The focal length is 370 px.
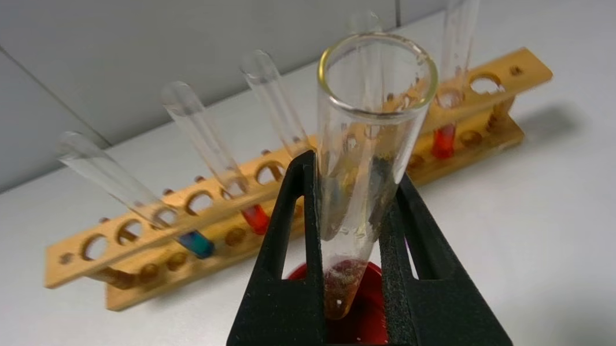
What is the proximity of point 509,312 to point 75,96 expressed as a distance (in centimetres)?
49.3

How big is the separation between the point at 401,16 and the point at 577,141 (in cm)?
25.5

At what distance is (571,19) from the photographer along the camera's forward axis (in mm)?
422

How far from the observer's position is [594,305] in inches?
10.48

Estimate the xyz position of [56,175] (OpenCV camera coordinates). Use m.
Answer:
(-0.326, 0.004, 0.483)

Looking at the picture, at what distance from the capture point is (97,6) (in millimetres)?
375

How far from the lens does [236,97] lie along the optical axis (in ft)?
1.587

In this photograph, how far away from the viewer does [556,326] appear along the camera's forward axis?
26.5 cm

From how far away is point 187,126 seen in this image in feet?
0.708

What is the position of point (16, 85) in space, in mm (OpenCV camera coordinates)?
(-316, -95, 405)

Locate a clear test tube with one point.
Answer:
[372, 111]

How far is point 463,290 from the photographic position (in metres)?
0.077

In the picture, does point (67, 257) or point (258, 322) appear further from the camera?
point (67, 257)

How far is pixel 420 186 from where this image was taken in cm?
35.3

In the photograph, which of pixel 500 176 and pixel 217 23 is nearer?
pixel 500 176

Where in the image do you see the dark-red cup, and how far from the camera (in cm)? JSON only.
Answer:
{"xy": [370, 328], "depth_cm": 27.4}

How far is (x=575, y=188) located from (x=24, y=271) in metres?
0.561

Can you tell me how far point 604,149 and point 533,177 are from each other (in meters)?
0.068
